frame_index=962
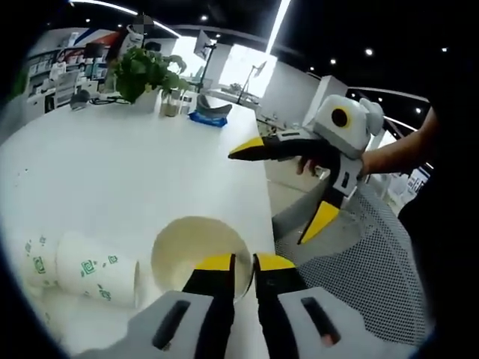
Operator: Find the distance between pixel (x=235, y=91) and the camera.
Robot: Roughly 364.1 cm.
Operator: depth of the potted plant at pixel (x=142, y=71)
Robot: Roughly 39.5 cm.
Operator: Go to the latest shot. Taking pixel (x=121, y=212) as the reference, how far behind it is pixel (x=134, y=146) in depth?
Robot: Roughly 15.0 cm.
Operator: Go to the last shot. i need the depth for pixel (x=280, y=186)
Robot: Roughly 216.5 cm.
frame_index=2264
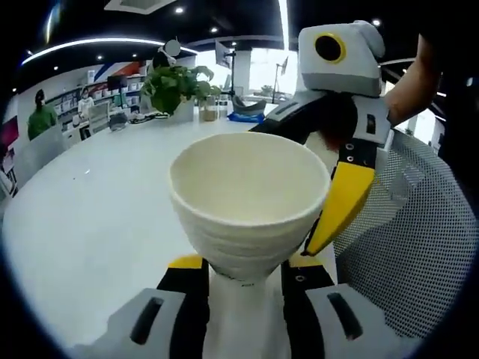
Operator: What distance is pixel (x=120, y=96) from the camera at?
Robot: Roughly 247.0 cm.
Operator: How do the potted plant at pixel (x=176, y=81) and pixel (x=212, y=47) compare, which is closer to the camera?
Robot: The potted plant at pixel (x=176, y=81).
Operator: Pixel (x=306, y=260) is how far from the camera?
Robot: Roughly 8.5 cm.
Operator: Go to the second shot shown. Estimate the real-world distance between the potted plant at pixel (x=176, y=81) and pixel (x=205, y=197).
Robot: Roughly 66.2 cm.
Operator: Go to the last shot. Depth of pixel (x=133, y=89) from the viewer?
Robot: Roughly 379.9 cm.
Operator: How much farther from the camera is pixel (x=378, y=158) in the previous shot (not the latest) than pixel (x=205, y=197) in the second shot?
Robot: 11.1 cm.
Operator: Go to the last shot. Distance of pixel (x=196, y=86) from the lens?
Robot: Roughly 60.6 cm.
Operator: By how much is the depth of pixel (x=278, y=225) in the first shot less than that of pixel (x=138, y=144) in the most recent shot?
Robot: 15.7 cm.
